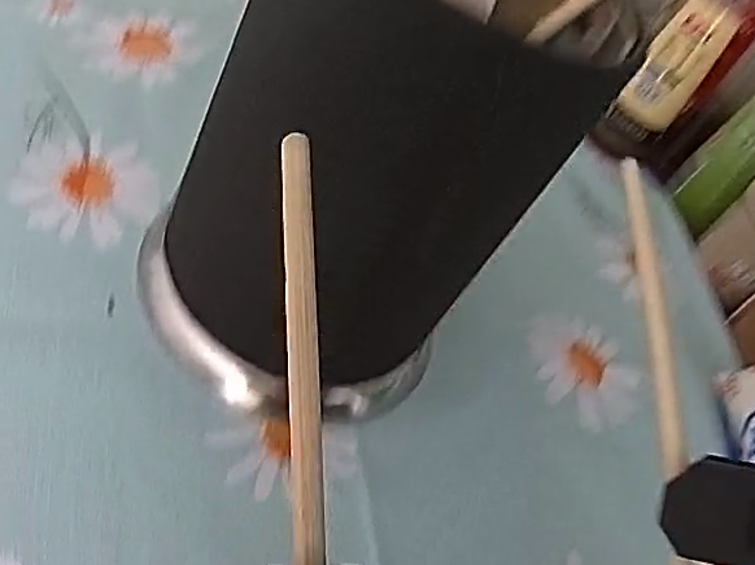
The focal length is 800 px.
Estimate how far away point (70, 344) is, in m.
0.27
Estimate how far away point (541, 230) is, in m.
0.40
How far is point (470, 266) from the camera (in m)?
0.25
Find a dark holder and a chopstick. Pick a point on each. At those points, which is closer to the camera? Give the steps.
Dark holder: pixel (432, 121), depth ≈ 18.5 cm
Chopstick: pixel (296, 161), depth ≈ 14.5 cm
Comparison: 14.5 < 18.5
Answer: chopstick
